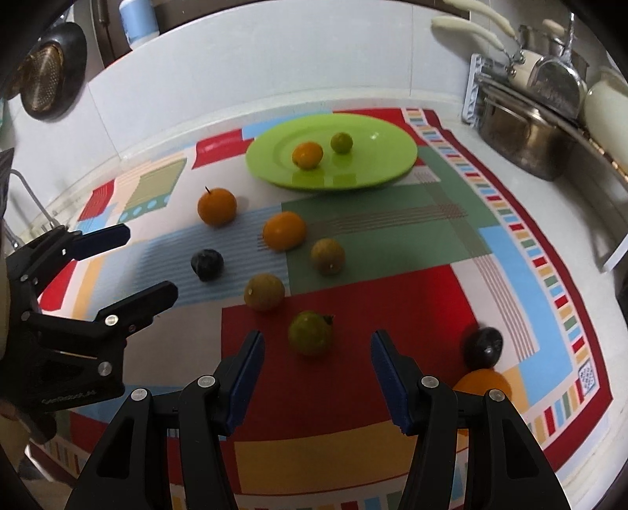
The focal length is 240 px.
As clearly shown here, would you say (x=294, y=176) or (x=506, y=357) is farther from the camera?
(x=294, y=176)

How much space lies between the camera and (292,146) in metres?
0.304

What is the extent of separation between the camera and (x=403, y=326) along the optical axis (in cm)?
15.4

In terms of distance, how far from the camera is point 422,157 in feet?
0.912

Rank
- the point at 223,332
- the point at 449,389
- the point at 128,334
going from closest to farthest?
the point at 449,389 → the point at 128,334 → the point at 223,332

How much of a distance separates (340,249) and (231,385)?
4.72 inches

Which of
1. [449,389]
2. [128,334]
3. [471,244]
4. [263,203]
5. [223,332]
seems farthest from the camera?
[263,203]

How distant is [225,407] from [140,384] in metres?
0.139

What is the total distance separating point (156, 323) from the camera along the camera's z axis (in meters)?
0.170

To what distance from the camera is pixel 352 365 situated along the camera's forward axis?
14.3 cm

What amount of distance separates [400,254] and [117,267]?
1.002ft

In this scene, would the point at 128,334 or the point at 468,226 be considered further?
the point at 468,226

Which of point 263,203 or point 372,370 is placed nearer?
point 372,370

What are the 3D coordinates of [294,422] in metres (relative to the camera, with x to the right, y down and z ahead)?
(-0.014, 0.092, 0.124)

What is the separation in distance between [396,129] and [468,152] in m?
0.125

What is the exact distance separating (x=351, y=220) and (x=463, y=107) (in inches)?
15.62

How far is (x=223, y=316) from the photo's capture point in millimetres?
170

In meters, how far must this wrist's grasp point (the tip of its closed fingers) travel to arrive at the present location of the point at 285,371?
0.038

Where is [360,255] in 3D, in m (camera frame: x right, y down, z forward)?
(0.034, -0.012, 0.192)

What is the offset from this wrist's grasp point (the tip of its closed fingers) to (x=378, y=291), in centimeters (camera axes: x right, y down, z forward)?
(4.3, -2.1, 4.2)

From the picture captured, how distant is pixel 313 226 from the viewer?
0.214 metres

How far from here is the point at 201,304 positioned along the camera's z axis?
17.8cm

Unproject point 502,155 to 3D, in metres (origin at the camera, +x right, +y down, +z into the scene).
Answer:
(0.314, -0.194, 0.288)

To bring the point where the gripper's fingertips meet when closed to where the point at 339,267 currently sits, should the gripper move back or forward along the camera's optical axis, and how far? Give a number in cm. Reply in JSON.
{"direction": "forward", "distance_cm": 4.5}

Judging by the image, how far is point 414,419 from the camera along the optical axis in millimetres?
62

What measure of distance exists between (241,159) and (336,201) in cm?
17.2

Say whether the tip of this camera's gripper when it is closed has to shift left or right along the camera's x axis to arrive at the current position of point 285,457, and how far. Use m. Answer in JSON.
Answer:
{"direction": "left", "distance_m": 0.020}
